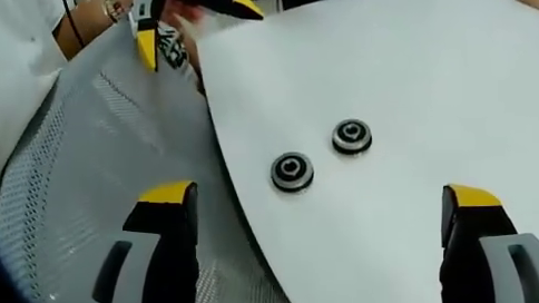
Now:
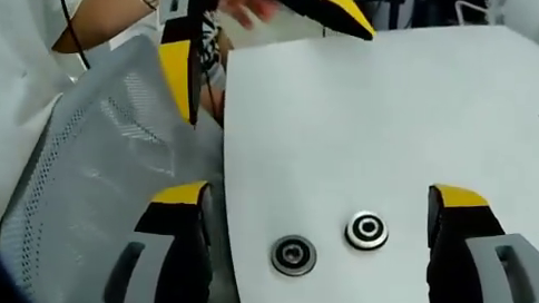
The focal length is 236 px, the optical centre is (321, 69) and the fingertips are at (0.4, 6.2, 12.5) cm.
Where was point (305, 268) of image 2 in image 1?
[304, 180]
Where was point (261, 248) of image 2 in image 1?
[261, 174]
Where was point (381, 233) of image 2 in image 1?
[364, 134]
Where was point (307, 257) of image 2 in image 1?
[304, 168]
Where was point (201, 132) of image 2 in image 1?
[183, 106]
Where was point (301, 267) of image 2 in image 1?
[299, 179]
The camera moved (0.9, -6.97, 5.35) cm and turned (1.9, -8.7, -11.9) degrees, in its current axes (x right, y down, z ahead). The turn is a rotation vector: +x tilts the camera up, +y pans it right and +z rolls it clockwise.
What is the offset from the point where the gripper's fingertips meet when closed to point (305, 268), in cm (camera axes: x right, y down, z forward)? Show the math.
In image 1: (304, 180)
Lens distortion: too large to triangulate
Depth ≈ 15.5 cm
Right of the camera ≈ -1.4 cm
Down from the camera ≈ 17.8 cm
From the fingertips = (right, down, depth) − fingertips = (-1.4, 17.8, 15.5) − (0.4, 6.2, 12.5) = (-1.8, 11.6, 3.0) cm
Is that point where the fingertips would close? no
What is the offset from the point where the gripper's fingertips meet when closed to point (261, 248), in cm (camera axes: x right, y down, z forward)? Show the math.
In image 1: (261, 174)
Lens distortion: too large to triangulate
Depth ≈ 18.3 cm
Right of the camera ≈ -6.1 cm
Down from the camera ≈ 18.2 cm
From the fingertips = (right, down, depth) − fingertips = (-6.1, 18.2, 18.3) − (0.4, 6.2, 12.5) = (-6.5, 12.0, 5.8) cm
Is that point where the fingertips would close? no
